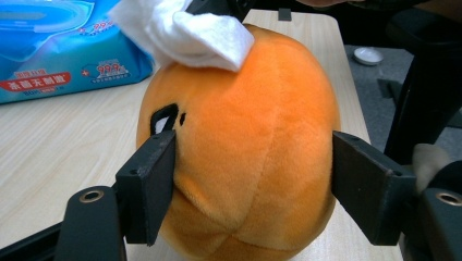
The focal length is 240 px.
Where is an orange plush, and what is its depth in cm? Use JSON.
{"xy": [254, 120], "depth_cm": 7.6}
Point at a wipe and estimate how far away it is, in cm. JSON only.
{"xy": [206, 40], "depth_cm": 8.4}
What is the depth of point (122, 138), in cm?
21.3
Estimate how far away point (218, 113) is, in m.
0.078
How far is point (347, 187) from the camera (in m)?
0.082
